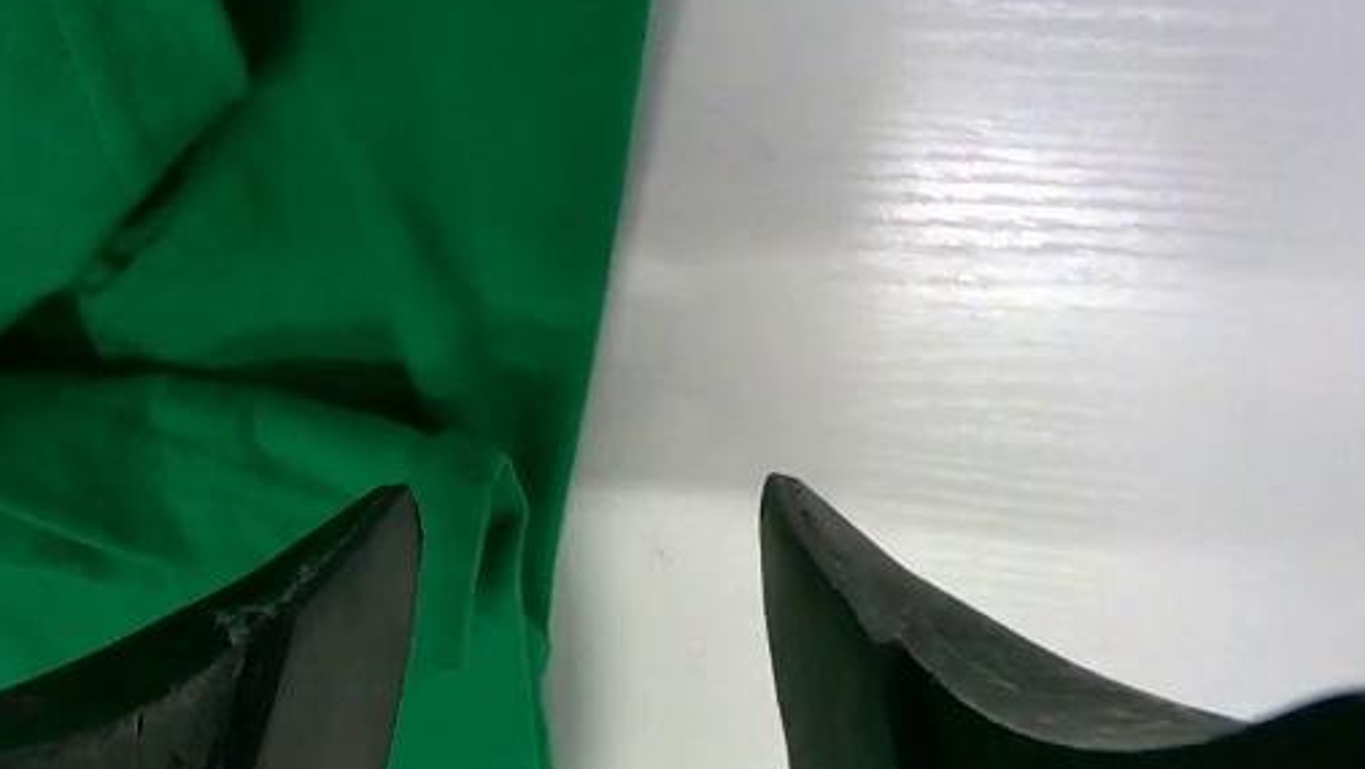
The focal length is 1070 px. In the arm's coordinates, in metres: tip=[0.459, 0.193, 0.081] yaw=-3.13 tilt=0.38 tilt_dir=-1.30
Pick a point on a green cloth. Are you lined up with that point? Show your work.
Green cloth: pixel (198, 39)
Going straight down, the gripper lands at: (624, 339)
Gap right in the picture: about -0.056 m
Gap up in the picture: about 0.058 m
Picture right, in the arm's axes = (cos(yaw), sin(yaw)) = (cos(-3.13), sin(-3.13)) = (-1.000, -0.012)
Picture up, in the arm's axes = (-sin(yaw), cos(yaw)) = (0.012, -1.000)
Move = gap right * picture right + gap up * picture up = -0.056 * (-1.000, -0.012) + 0.058 * (0.012, -1.000) = (0.057, -0.057) m
Target = tip + move = (0.459, 0.193) + (0.057, -0.057) = (0.516, 0.136) m
Length of the move = sqrt(0.057^2 + (-0.057)^2) = 0.081 m
Lined up (within 0.02 m)? 0.081 >= 0.02, so no
